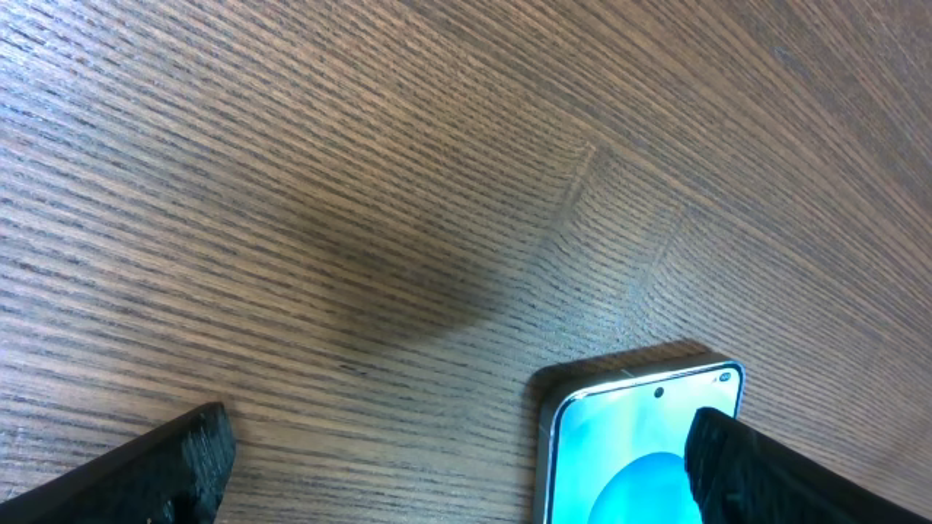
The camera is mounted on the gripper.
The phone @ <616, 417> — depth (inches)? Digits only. 5.1
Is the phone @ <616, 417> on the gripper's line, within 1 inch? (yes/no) no
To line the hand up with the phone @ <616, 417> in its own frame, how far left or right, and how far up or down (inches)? right 1.7, then down 0.9
